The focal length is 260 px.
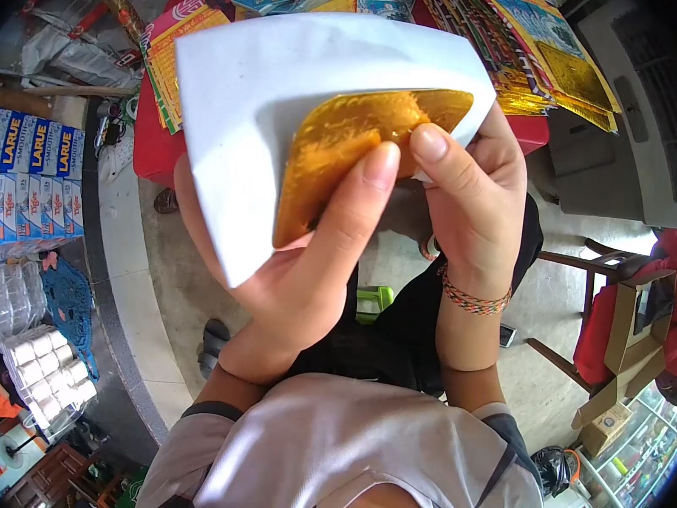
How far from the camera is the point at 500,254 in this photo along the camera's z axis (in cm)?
12.4

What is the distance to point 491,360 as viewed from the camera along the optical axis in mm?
261

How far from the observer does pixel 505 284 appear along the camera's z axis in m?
0.16

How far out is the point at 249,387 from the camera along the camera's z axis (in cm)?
24.0

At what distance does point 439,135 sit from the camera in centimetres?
9.0

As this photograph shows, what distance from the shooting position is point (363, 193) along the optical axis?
0.273 ft

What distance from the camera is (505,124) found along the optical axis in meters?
0.11

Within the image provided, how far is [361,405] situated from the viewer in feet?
0.70
